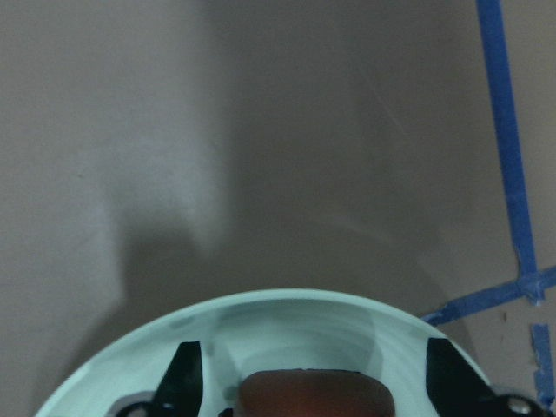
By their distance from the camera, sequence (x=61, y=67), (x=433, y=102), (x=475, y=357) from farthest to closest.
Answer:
(x=475, y=357)
(x=433, y=102)
(x=61, y=67)

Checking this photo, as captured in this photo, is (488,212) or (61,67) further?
(488,212)

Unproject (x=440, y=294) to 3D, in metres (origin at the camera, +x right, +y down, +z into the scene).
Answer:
(0.070, 0.037, 0.177)

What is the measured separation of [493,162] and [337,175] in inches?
2.65

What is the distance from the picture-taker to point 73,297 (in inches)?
6.09

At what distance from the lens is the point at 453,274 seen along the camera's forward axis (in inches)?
6.94

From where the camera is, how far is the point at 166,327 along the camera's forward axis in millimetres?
140

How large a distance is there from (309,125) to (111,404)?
0.132 m

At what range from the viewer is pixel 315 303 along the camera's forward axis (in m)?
0.154

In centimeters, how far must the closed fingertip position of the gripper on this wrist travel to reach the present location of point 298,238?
4.6

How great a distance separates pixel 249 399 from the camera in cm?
14.6

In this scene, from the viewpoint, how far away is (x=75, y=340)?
158 mm

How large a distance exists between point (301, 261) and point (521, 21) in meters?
0.130

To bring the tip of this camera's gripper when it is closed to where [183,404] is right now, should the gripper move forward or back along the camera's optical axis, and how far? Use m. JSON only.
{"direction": "back", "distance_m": 0.035}

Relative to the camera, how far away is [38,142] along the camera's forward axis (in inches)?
5.61

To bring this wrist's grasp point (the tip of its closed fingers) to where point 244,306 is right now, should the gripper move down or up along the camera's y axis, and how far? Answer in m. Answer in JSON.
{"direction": "up", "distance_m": 0.021}

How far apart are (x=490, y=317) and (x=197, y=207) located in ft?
0.459

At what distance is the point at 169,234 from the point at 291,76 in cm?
7.6

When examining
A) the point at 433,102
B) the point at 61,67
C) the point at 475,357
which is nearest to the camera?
the point at 61,67

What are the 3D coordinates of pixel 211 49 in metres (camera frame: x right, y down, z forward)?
(-0.025, -0.058, 0.144)

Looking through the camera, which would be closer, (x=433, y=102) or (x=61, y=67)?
(x=61, y=67)

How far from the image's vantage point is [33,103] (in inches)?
5.50

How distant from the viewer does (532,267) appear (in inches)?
7.14

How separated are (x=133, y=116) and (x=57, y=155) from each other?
0.030 m

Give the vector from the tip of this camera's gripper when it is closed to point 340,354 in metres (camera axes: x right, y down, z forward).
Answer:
(0.013, 0.003, 0.009)

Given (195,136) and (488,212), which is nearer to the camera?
(195,136)

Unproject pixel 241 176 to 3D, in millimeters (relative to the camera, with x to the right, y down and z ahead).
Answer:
(-15, -13, 155)
